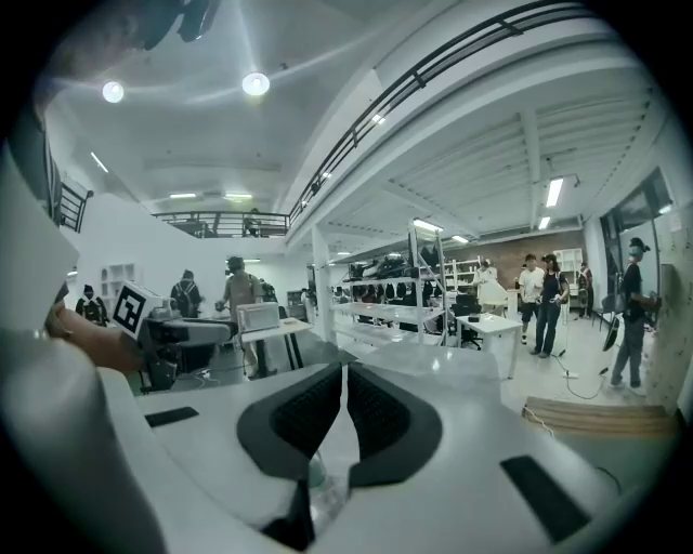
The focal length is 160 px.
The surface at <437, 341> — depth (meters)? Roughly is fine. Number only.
1.7
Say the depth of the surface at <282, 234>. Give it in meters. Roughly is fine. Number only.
5.3
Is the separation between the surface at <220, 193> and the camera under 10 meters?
Yep
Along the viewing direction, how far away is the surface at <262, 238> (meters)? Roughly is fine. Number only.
4.7
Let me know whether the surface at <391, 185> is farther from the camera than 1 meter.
Yep
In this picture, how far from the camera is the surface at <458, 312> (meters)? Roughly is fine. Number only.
2.4
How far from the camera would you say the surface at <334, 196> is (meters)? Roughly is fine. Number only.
2.4
